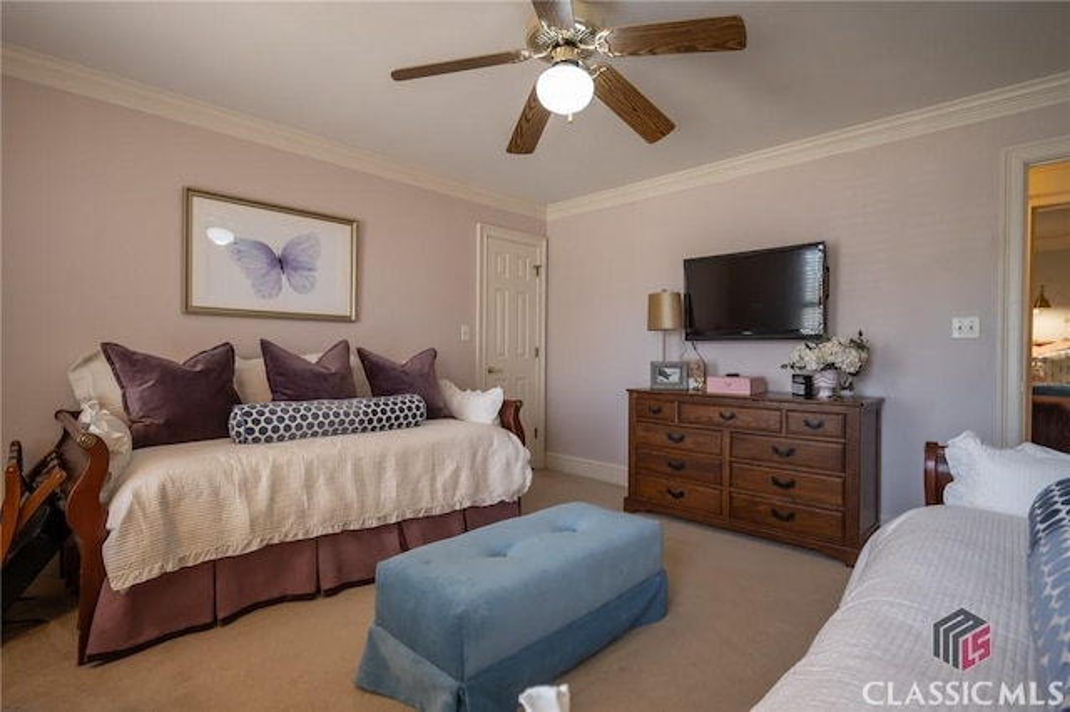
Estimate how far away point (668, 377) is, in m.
3.55
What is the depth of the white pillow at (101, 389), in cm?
238.9
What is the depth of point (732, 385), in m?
3.23
